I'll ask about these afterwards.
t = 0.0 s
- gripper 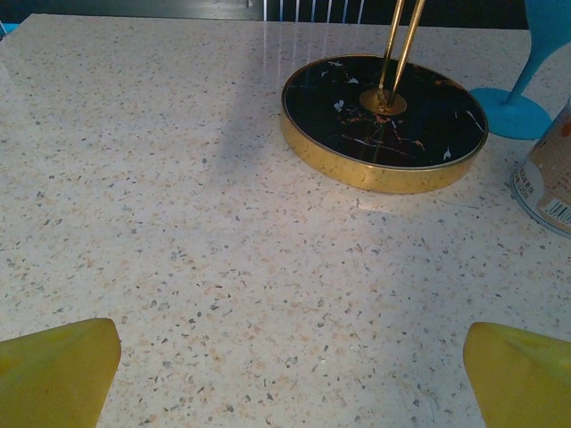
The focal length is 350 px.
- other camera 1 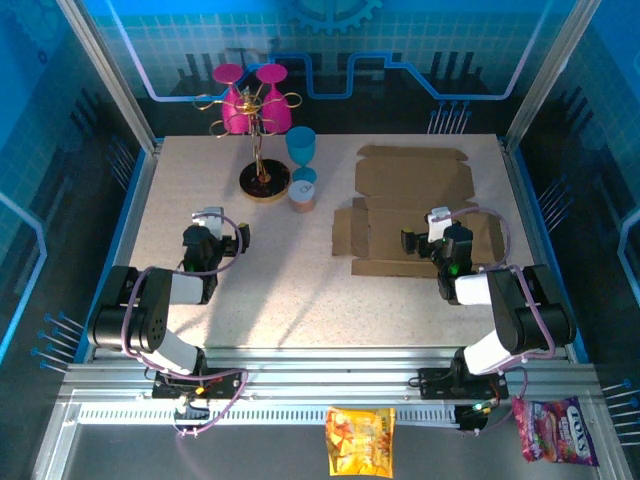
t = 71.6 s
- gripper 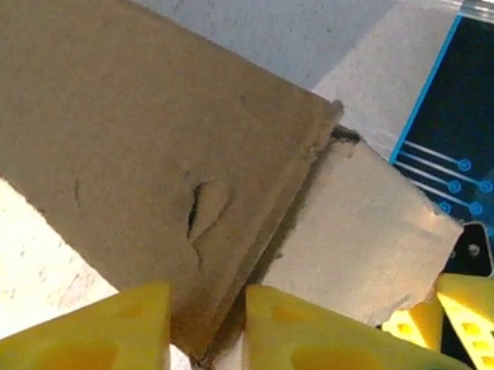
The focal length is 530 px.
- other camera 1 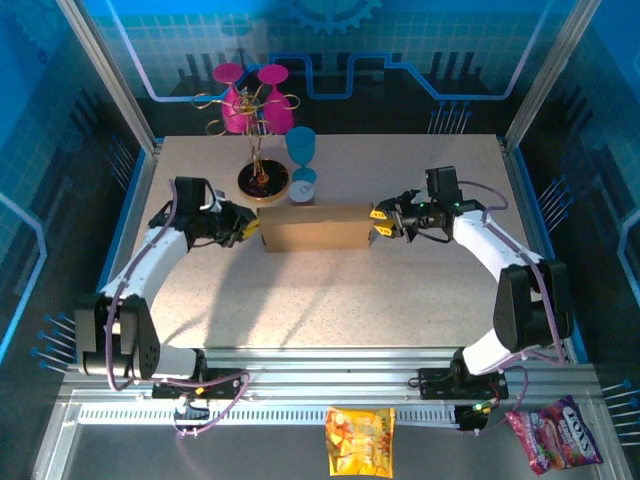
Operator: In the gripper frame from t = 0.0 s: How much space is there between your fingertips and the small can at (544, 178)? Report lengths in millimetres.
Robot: 202 mm
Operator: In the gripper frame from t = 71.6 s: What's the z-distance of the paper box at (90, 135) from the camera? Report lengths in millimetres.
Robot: 111 mm
